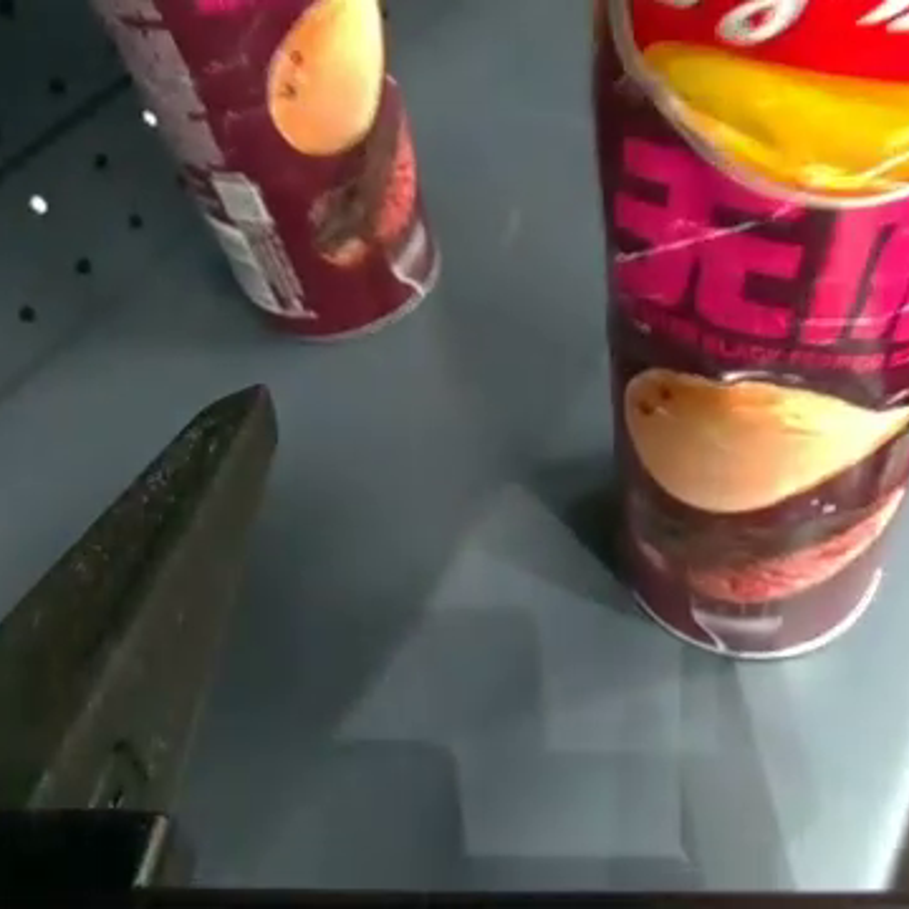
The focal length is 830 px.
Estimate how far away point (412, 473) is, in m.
0.24
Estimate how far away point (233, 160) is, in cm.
20.9
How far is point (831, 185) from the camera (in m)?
0.09
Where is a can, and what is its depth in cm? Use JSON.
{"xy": [271, 97], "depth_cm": 19.6}
